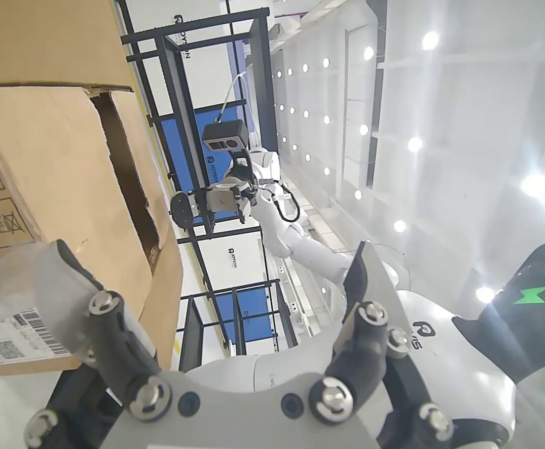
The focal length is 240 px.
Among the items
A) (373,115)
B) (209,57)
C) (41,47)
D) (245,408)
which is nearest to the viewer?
(245,408)

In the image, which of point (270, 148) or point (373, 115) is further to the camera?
point (373, 115)

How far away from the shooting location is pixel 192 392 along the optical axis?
55 millimetres

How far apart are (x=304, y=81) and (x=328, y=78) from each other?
2.028ft

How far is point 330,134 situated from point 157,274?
6.600m

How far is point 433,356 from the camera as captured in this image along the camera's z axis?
0.398m

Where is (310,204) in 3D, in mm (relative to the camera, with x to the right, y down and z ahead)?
(1048, -548, 6985)

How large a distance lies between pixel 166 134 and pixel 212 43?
7.035 feet

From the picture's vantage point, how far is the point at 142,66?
2528 millimetres

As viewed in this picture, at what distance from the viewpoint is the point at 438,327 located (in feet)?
1.452

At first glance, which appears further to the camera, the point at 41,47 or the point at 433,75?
the point at 433,75

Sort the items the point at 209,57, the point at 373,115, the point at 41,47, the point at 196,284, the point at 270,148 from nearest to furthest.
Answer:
the point at 41,47 < the point at 270,148 < the point at 209,57 < the point at 196,284 < the point at 373,115

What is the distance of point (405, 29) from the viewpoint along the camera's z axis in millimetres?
4379

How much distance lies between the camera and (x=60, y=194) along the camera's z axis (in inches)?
6.12

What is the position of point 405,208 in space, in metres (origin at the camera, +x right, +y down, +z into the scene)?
(2.811, -0.331, 5.466)

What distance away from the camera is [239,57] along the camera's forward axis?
264.8 cm

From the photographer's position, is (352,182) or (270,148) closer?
(270,148)

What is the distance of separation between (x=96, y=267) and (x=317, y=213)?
6825 millimetres

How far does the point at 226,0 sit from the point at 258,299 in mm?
3563

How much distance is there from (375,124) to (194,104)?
165.64 inches

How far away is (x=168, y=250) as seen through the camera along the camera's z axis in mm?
412

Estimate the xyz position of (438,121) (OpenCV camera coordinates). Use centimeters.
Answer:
(285.4, -177.6, 443.6)

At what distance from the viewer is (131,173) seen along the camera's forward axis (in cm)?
30.7
